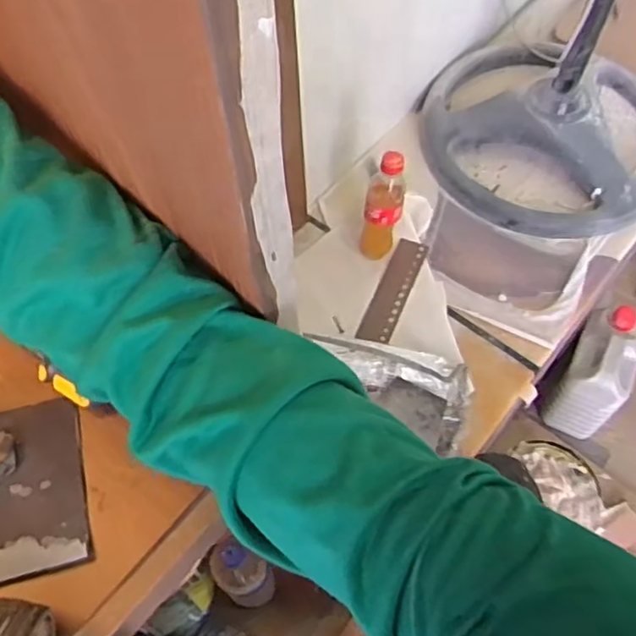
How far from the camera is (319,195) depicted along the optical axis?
104.0cm

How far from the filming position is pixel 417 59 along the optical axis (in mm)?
1061

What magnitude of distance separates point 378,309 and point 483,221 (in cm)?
23.4

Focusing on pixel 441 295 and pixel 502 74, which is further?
pixel 502 74

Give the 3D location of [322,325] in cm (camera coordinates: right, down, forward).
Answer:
(0.7, 1.0, 93.5)

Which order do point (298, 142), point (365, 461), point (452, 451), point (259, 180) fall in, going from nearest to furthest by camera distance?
point (259, 180)
point (365, 461)
point (452, 451)
point (298, 142)

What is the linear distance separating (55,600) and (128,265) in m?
0.234

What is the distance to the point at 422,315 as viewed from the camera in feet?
3.017

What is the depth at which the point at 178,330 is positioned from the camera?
0.282 metres

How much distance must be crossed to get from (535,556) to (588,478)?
887 mm

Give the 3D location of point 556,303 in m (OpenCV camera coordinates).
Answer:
(0.338, -0.021, 0.930)

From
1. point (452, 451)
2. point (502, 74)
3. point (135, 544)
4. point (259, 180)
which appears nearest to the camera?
point (259, 180)

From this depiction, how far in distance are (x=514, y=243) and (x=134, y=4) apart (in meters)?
0.880

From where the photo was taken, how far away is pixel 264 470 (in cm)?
26.1

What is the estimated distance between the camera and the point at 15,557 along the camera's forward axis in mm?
399

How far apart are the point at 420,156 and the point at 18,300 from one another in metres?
0.872

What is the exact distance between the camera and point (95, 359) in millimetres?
294

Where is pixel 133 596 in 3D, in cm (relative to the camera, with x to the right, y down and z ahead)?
(-11.5, 17.3, 40.7)

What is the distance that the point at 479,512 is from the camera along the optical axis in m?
0.240

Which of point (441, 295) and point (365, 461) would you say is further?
point (441, 295)

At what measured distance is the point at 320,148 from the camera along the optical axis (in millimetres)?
985

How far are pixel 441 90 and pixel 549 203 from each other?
0.866ft

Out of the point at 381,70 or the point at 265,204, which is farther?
the point at 381,70
